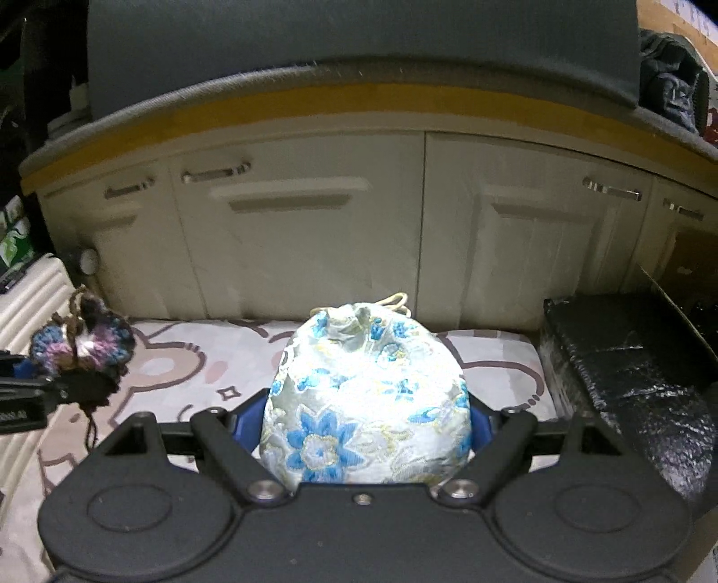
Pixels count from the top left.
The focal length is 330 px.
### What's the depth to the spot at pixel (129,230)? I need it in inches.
The depth is 17.0 inches.

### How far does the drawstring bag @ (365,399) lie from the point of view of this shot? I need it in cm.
Somewhere near 10.4 centimetres.

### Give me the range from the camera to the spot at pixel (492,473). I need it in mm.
I'd estimate 61 millimetres.

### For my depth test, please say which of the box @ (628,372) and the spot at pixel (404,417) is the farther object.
Probably the box @ (628,372).

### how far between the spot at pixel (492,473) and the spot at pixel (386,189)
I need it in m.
The distance is about 0.368 metres.

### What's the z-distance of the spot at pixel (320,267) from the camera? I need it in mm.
That's 454 millimetres.

